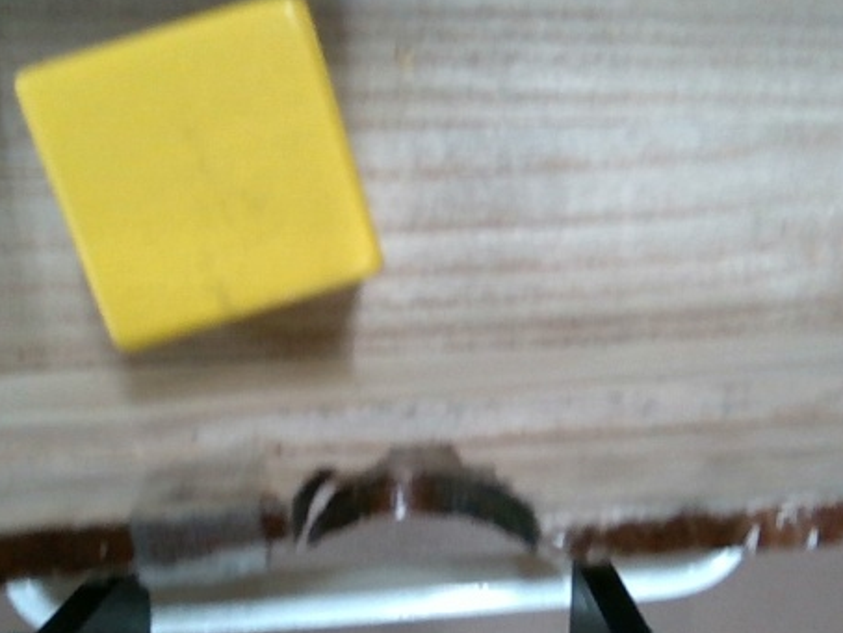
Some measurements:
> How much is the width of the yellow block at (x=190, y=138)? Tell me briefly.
About 4.7 cm.
